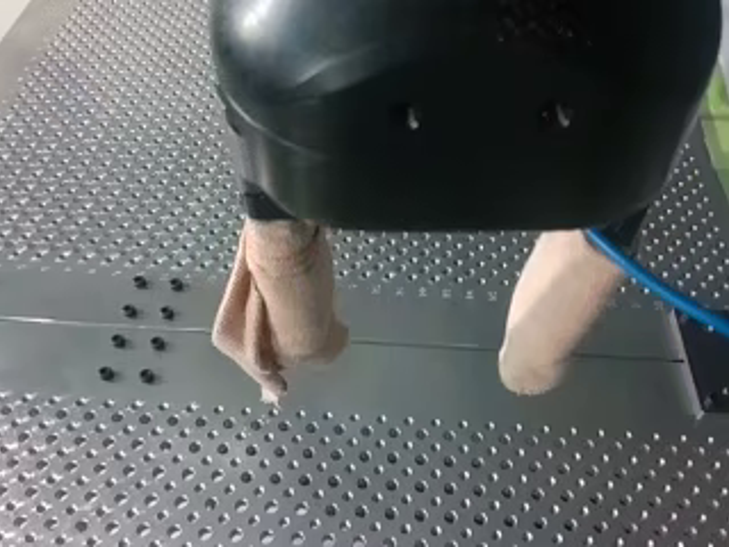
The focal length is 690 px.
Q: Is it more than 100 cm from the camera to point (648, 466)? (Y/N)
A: N.
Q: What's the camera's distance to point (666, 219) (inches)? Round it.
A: 26 in.
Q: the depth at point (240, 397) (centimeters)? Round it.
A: 52 cm.
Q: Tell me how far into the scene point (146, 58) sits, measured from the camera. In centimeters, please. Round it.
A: 81 cm.
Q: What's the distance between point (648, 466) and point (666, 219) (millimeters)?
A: 264 mm.
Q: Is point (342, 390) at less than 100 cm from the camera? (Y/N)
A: Y.
